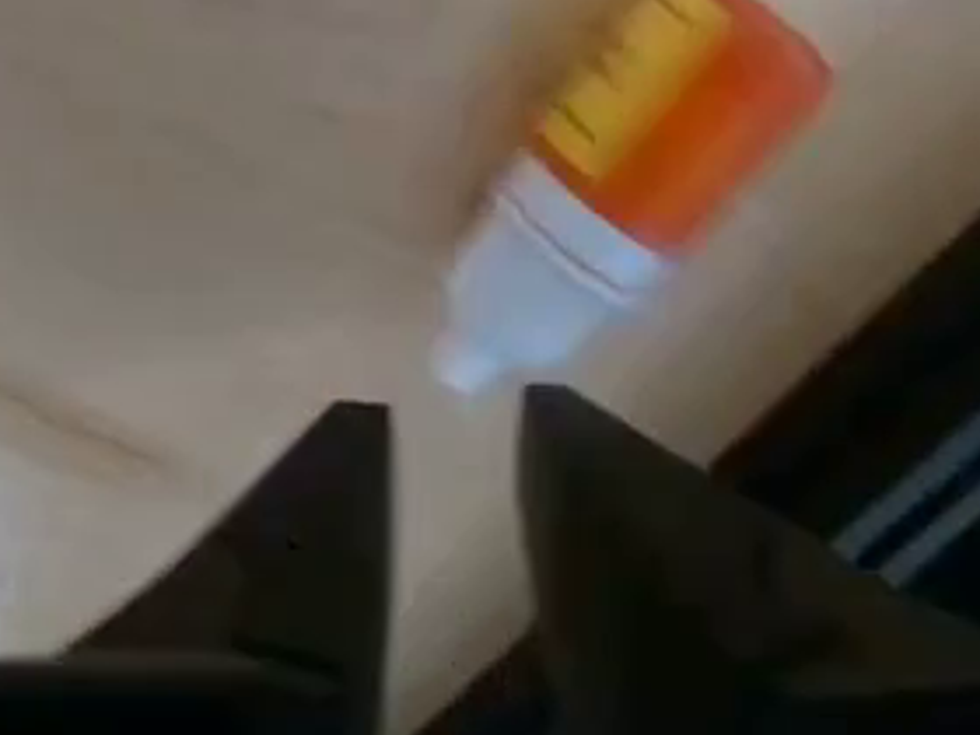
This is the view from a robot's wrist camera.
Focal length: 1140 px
- Roughly how long would you say the orange food-coloring bottle is?
- ~5.3 cm
- For the orange food-coloring bottle, is its width over 4 cm?
- no
